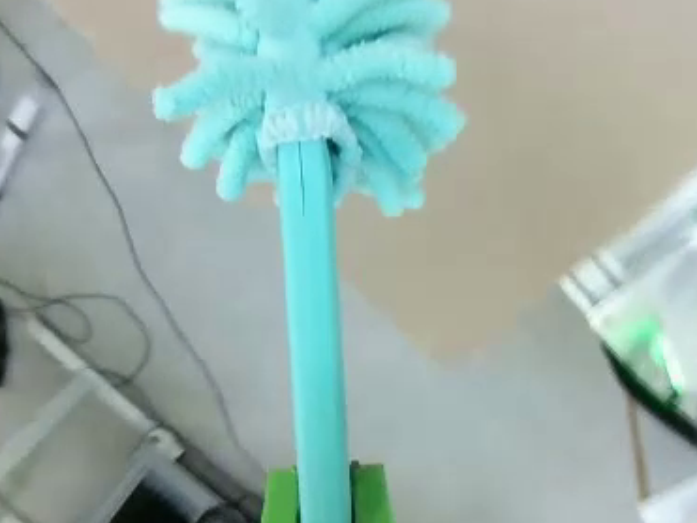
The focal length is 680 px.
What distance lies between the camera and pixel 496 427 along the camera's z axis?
5.161 feet

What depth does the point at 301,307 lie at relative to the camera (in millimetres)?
122

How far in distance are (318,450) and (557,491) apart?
1.661m

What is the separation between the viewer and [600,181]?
469 millimetres

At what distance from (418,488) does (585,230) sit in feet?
4.480

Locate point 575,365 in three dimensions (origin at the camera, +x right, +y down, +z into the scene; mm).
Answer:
(511, 225, 1459)

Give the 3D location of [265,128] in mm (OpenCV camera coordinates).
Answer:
(-15, -24, 122)

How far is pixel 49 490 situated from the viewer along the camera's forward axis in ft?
7.095

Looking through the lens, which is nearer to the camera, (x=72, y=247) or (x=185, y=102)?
(x=185, y=102)

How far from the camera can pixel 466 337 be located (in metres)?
0.547

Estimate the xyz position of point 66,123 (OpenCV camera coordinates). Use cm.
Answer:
(-68.8, -35.1, 156.7)

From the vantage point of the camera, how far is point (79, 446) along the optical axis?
78.99 inches

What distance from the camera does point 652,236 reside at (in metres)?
0.610

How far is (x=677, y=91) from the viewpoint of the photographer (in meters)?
0.429

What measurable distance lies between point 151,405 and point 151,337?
235 millimetres

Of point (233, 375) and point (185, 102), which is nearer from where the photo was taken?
point (185, 102)

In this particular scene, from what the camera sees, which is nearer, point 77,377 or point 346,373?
point 346,373

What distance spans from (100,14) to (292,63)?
1.510 feet

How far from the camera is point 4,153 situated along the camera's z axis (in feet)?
5.351

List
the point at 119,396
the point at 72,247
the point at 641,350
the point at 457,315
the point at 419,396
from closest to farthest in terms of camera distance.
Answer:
the point at 457,315, the point at 641,350, the point at 419,396, the point at 72,247, the point at 119,396

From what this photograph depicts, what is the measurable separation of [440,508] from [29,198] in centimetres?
138.0

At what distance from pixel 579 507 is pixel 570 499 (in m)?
0.039

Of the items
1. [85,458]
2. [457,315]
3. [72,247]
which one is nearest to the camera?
[457,315]
